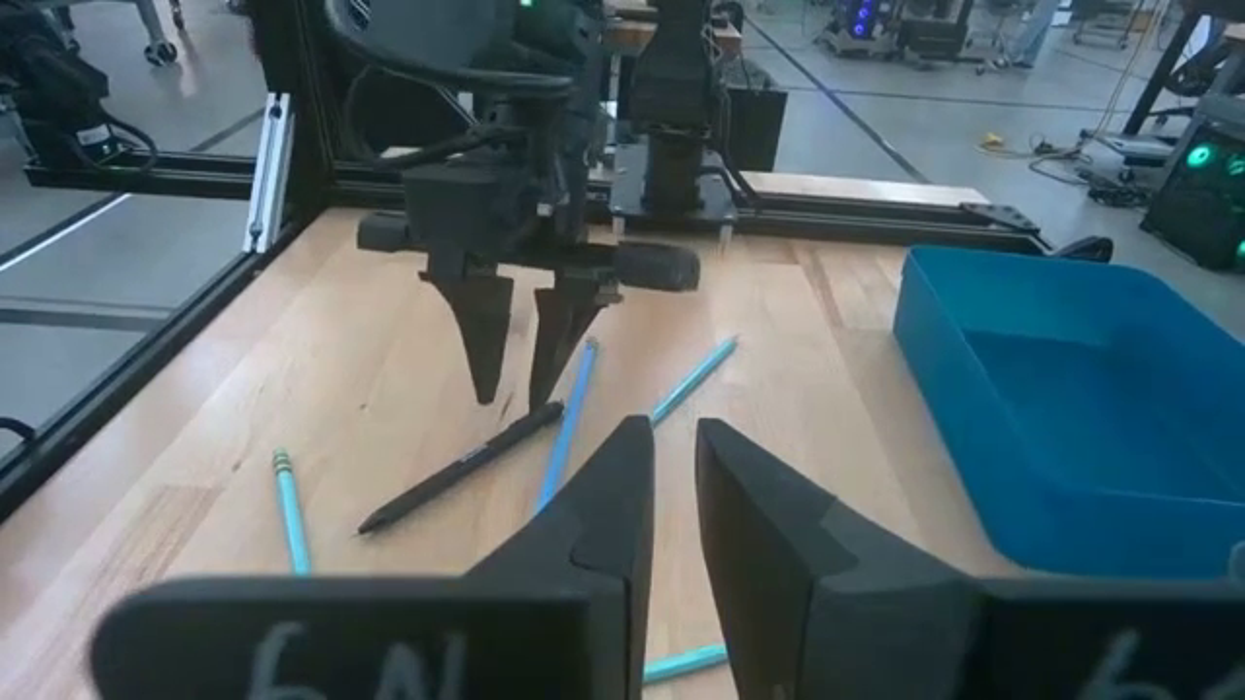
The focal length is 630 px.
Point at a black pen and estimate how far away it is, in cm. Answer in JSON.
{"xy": [399, 502], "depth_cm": 32.6}
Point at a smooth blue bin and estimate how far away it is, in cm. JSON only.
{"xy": [1078, 372], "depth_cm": 47.3}
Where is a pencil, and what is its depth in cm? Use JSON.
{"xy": [296, 537], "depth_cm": 30.7}
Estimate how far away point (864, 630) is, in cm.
5.1
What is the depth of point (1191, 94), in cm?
333.0
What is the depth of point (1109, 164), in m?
3.385
